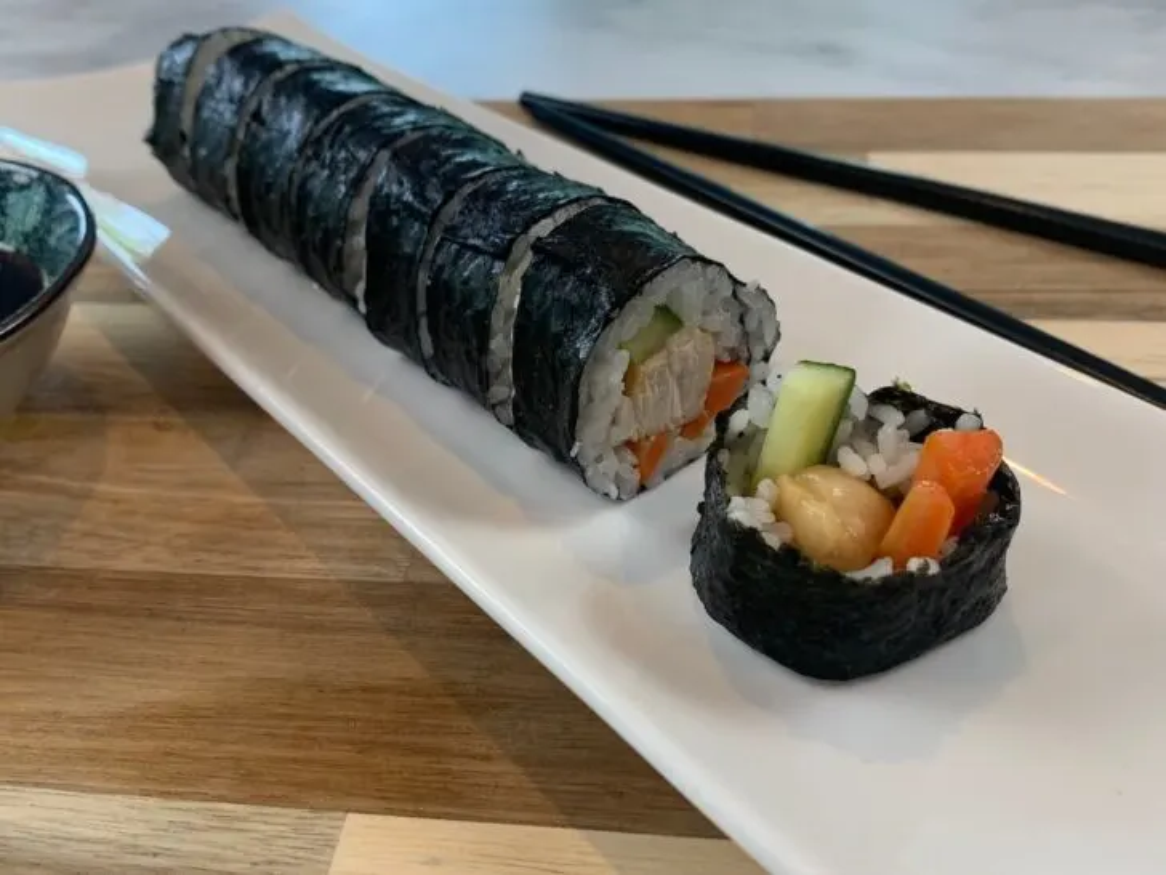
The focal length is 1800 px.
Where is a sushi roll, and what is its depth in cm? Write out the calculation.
Location: (468, 254)
Edges: (156, 66), (723, 407)
Apparent size = √((723 - 156)² + (407 - 66)²) = 662 px
Real size ≈ 11.1 cm
Distance = focal length × real size / apparent size = 1800 × 11.1 / 662 = 30.2 cm
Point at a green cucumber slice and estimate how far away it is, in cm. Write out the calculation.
Location: (804, 419)
Edges: (755, 484), (835, 364)
Apparent size = √((835 - 755)² + (484 - 364)²) = 144 px
Real size ≈ 2.1 cm
Distance = focal length × real size / apparent size = 1800 × 2.1 / 144 = 26.2 cm
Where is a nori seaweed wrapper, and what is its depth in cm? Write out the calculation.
Location: (838, 601)
Edges: (697, 592), (1005, 569)
Apparent size = √((1005 - 697)² + (592 - 569)²) = 309 px
Real size ≈ 4.3 cm
Distance = focal length × real size / apparent size = 1800 × 4.3 / 309 = 25.0 cm
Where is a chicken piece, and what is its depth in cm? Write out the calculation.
Location: (671, 383)
Edges: (635, 436), (705, 332)
Apparent size = √((705 - 635)² + (436 - 332)²) = 125 px
Real size ≈ 2.0 cm
Distance = focal length × real size / apparent size = 1800 × 2.0 / 125 = 28.8 cm
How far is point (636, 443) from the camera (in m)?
0.292
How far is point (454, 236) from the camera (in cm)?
30.4
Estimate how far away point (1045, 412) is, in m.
0.293
